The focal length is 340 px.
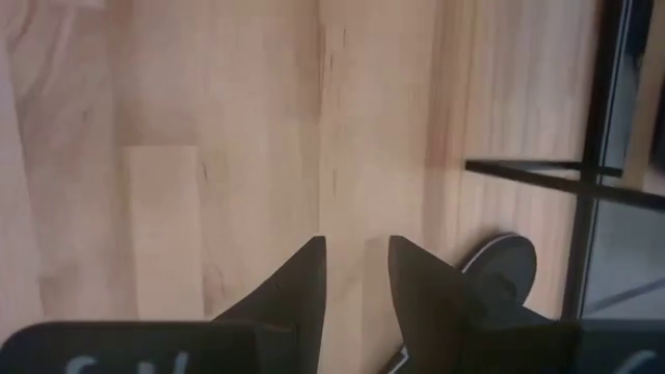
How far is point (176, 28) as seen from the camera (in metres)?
0.21

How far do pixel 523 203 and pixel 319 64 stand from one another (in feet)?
0.98

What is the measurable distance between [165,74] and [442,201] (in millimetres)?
266

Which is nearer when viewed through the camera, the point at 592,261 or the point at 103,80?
the point at 103,80

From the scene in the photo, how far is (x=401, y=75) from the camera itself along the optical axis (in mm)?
296

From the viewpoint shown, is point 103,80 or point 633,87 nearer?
point 103,80

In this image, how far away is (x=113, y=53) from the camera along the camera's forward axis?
200mm

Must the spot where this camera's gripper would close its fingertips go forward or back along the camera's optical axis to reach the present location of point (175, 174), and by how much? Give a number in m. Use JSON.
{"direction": "forward", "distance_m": 0.116}

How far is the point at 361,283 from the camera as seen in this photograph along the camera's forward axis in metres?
0.31

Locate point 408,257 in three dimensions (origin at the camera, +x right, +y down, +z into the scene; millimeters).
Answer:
(21, 18, 88)

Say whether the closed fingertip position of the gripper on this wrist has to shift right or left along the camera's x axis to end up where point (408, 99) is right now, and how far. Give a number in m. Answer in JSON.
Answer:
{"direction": "right", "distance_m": 0.060}

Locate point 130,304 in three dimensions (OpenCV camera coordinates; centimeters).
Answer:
(-13.5, 7.9, 22.6)

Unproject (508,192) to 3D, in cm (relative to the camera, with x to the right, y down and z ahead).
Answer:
(20.5, 0.5, 38.6)

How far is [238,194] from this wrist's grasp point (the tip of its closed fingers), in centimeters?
15.9

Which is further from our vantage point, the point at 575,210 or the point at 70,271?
the point at 575,210

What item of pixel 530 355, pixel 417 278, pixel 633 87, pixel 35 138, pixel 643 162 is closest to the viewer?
pixel 530 355

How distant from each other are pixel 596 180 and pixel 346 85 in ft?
1.24

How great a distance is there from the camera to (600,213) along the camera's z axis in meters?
0.45

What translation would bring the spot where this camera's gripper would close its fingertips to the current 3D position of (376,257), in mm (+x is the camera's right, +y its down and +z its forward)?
(33, 46, 206)

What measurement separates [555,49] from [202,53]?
0.39 meters

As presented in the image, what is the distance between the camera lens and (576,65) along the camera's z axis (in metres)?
0.41

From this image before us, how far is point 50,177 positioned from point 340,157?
0.19 m

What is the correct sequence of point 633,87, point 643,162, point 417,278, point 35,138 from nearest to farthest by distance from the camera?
point 417,278 < point 35,138 < point 643,162 < point 633,87

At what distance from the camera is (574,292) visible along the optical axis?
0.46m

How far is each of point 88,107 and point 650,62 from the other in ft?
1.14

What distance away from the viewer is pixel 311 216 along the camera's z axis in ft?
0.91

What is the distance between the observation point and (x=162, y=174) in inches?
8.73
